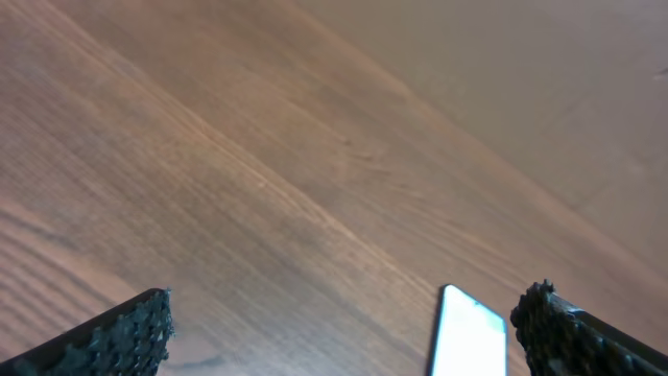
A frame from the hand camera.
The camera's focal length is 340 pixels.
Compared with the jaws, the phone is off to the right.
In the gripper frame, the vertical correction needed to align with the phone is 19.3 centimetres down.
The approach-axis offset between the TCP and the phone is 14.3 centimetres.
